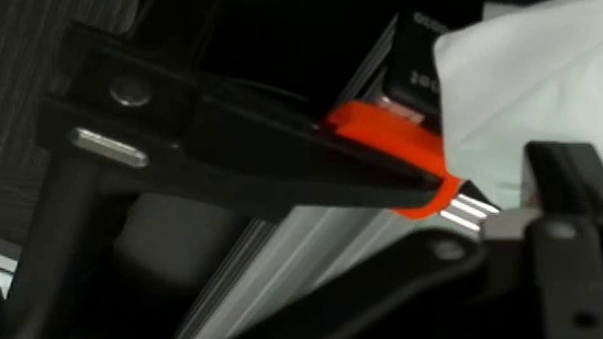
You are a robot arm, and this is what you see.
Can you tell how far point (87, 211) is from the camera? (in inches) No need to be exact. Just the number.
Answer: 11
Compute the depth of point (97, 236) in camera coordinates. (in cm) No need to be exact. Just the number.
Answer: 31
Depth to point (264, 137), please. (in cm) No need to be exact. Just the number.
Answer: 21
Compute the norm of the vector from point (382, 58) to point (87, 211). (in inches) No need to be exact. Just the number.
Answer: 5
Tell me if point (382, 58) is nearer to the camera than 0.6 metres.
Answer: yes
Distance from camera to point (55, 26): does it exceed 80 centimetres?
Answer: yes
